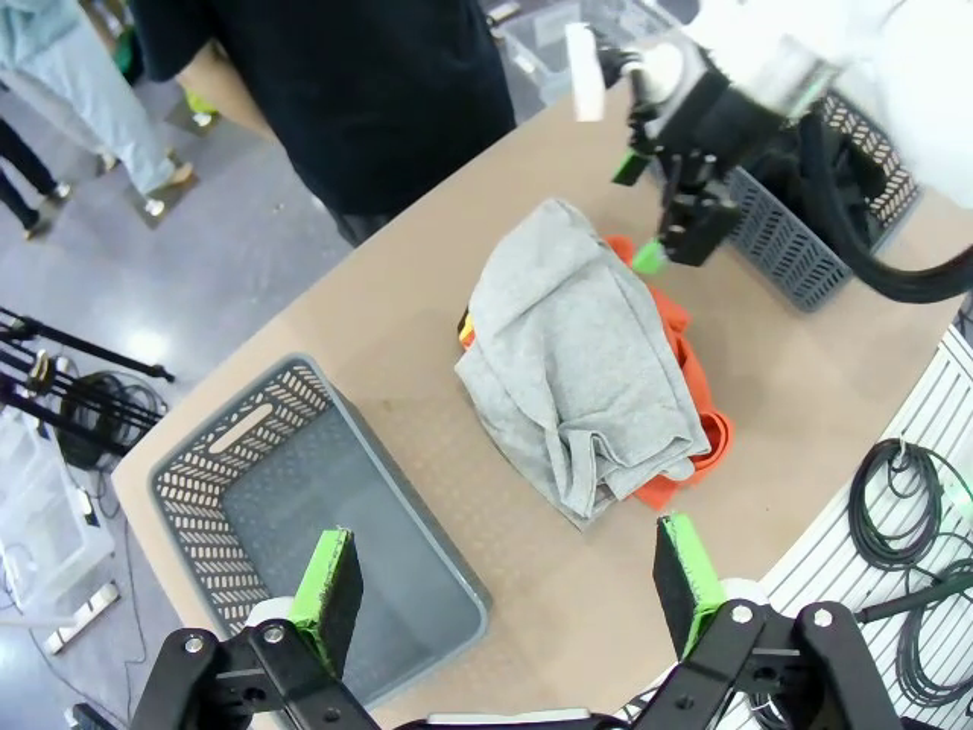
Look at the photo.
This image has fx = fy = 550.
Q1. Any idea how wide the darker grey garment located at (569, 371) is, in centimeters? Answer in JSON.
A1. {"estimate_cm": 19}

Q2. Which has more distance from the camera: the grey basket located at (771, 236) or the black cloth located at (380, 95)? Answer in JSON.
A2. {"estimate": "black cloth"}

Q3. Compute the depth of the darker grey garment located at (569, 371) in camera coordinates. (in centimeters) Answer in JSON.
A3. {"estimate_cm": 50}

